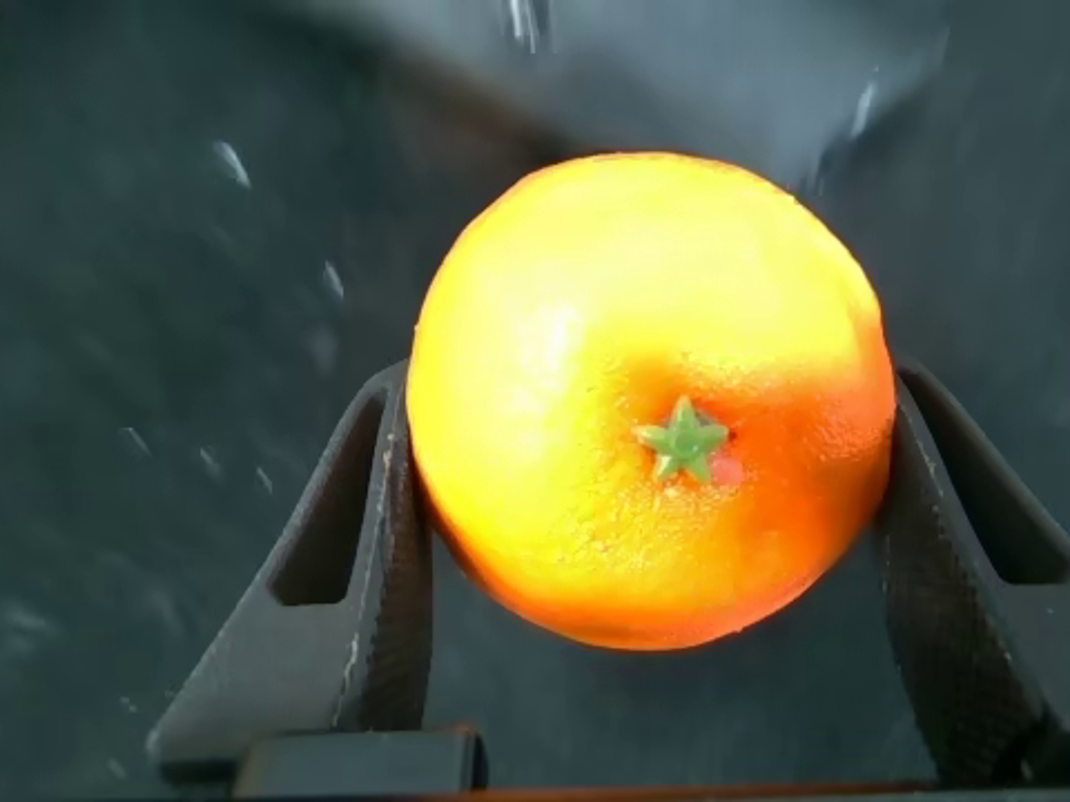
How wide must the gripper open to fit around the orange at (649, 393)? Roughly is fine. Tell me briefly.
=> I'd say 7 centimeters.
